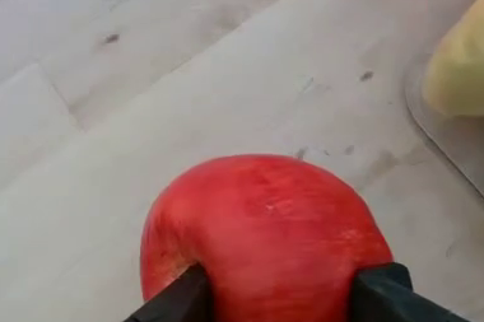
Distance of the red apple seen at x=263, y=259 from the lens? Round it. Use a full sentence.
Relative to the camera, the red apple seen at x=263, y=259 sits at a depth of 10 cm.
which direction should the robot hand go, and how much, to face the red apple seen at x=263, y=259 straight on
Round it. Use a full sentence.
For a straight-on approach to the red apple seen at x=263, y=259, shift the end effector 0 cm to the left and 1 cm up.
